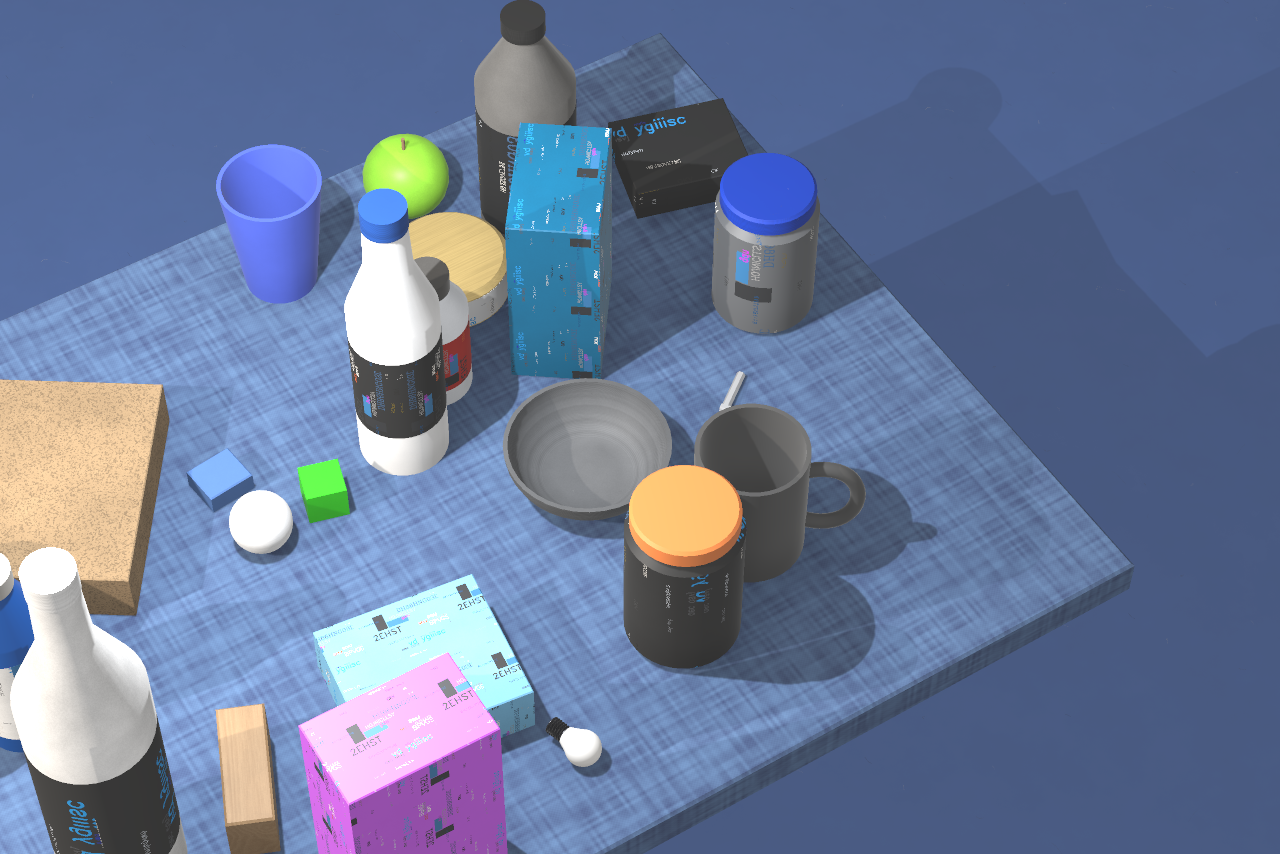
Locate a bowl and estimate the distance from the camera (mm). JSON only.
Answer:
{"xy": [585, 447], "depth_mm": 1951}

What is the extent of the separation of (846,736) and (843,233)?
3.708 feet

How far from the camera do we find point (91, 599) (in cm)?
185.7

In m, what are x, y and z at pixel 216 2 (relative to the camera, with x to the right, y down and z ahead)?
(-0.448, -0.449, 3.097)

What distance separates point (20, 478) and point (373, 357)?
0.247 meters

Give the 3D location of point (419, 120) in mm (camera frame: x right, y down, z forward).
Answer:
(-225, -313, 2992)

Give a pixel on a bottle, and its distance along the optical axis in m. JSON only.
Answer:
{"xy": [89, 725], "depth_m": 1.585}

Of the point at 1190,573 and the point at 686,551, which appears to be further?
the point at 1190,573

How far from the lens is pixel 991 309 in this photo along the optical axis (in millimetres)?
2841

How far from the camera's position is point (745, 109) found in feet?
9.859

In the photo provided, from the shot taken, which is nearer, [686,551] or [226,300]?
[686,551]

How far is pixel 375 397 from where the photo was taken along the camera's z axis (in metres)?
1.880

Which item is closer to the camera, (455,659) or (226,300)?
(455,659)

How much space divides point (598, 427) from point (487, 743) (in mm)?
380

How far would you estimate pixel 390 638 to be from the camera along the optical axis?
5.951ft

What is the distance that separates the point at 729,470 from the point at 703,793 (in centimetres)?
22.8

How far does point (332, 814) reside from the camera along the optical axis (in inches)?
64.65

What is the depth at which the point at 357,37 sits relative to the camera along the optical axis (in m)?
3.066

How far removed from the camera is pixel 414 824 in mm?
1644
